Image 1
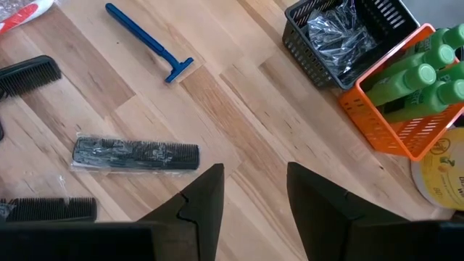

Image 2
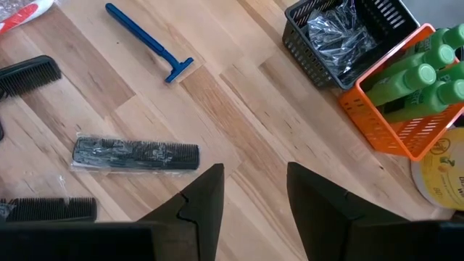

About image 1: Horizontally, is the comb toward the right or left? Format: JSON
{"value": "left"}
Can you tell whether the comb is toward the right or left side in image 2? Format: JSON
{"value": "left"}
